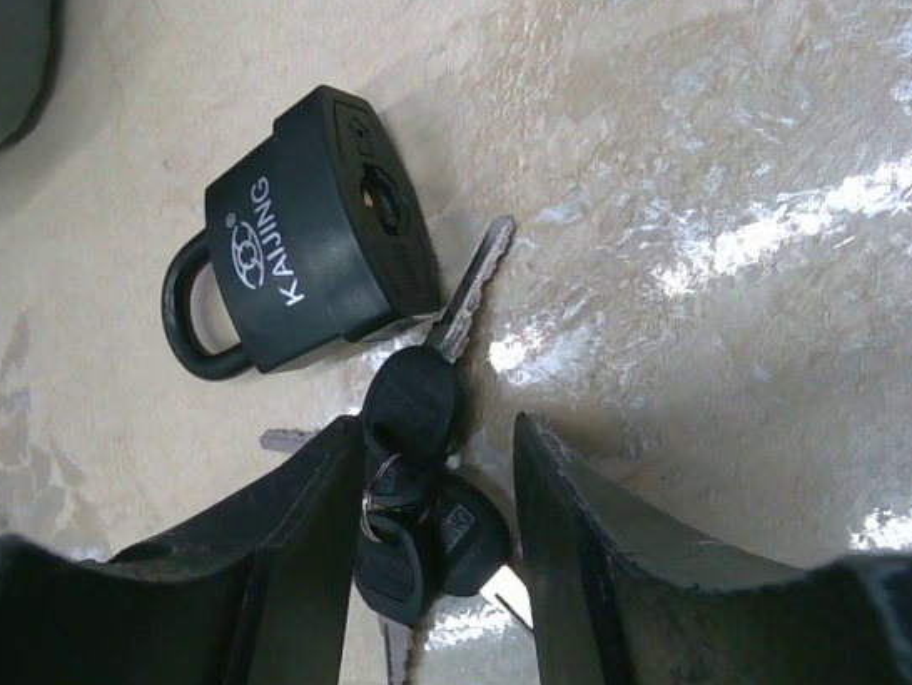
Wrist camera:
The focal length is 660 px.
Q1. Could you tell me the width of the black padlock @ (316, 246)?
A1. 5.2 centimetres

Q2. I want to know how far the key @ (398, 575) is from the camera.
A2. 15.8 centimetres

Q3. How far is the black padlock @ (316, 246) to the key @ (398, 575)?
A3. 8.0 centimetres

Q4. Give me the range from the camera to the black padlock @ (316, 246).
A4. 14.4 centimetres

